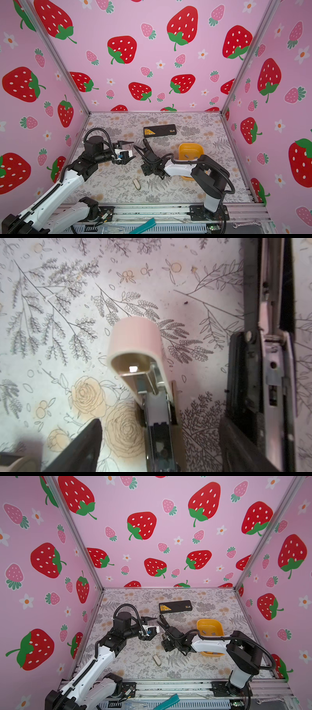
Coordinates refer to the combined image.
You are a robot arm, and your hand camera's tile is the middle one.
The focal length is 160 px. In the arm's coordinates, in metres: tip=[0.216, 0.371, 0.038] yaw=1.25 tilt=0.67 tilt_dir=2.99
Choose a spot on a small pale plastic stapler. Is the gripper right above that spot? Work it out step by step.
Small pale plastic stapler: at (135, 336)
Going straight down, the gripper lands at: (160, 424)
Gap right in the image ≈ -0.003 m
Gap up in the image ≈ 0.042 m
Image right, in the arm's axes = (cos(yaw), sin(yaw)) = (cos(1.25), sin(1.25)) = (0.315, 0.949)
Image up, in the arm's axes = (-sin(yaw), cos(yaw)) = (-0.949, 0.315)
Move = gap right × image right + gap up × image up = -0.003 × (0.315, 0.949) + 0.042 × (-0.949, 0.315) = (-0.041, 0.010) m
Target = tip + move = (0.216, 0.371) + (-0.041, 0.010) = (0.175, 0.381) m
Length of the move = √((-0.041)² + 0.010²) = 0.042 m
Lined up (within 0.02 m)? 0.042 ≥ 0.02, so no
